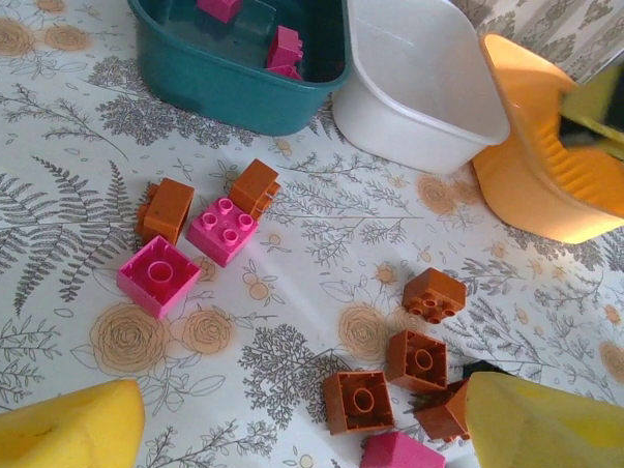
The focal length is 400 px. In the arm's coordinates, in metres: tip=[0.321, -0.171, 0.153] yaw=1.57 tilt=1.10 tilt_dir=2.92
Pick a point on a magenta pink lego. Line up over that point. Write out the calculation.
Magenta pink lego: pixel (158, 276)
Where the gripper would land: (197, 463)
Error right in the picture: about -0.036 m
Error up in the picture: about 0.088 m
Picture right, in the arm's axes = (cos(yaw), sin(yaw)) = (cos(1.57), sin(1.57)) = (0.001, 1.000)
Picture up, in the arm's axes = (-sin(yaw), cos(yaw)) = (-1.000, 0.001)
Move = error right * picture right + error up * picture up = -0.036 * (0.001, 1.000) + 0.088 * (-1.000, 0.001) = (-0.088, -0.036) m
Target = tip + move = (0.321, -0.171) + (-0.088, -0.036) = (0.233, -0.207) m
Length of the move = sqrt((-0.088)^2 + (-0.036)^2) = 0.095 m
Lined up before moving (within 0.02 m)? 0.095 >= 0.02, so no
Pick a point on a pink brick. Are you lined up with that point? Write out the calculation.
Pink brick: pixel (220, 232)
Where the gripper would land: (197, 463)
Error right in the picture: about -0.006 m (as if seen from straight overhead; perspective puts the point's pixel right of the landing spot)
Error up in the picture: about 0.124 m
Picture right, in the arm's axes = (cos(yaw), sin(yaw)) = (cos(1.57), sin(1.57)) = (0.001, 1.000)
Picture up, in the arm's axes = (-sin(yaw), cos(yaw)) = (-1.000, 0.001)
Move = error right * picture right + error up * picture up = -0.006 * (0.001, 1.000) + 0.124 * (-1.000, 0.001) = (-0.124, -0.006) m
Target = tip + move = (0.321, -0.171) + (-0.124, -0.006) = (0.197, -0.177) m
Length of the move = sqrt((-0.124)^2 + (-0.006)^2) = 0.124 m
Lined up (within 0.02 m)? 0.124 >= 0.02, so no
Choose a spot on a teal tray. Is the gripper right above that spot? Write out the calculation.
Teal tray: pixel (202, 62)
Where the gripper would land: (197, 463)
Error right in the picture: about -0.039 m
Error up in the picture: about 0.224 m
Picture right, in the arm's axes = (cos(yaw), sin(yaw)) = (cos(1.57), sin(1.57)) = (0.001, 1.000)
Picture up, in the arm's axes = (-sin(yaw), cos(yaw)) = (-1.000, 0.001)
Move = error right * picture right + error up * picture up = -0.039 * (0.001, 1.000) + 0.224 * (-1.000, 0.001) = (-0.224, -0.039) m
Target = tip + move = (0.321, -0.171) + (-0.224, -0.039) = (0.097, -0.210) m
Length of the move = sqrt((-0.224)^2 + (-0.039)^2) = 0.227 m
Lined up (within 0.02 m)? 0.227 >= 0.02, so no
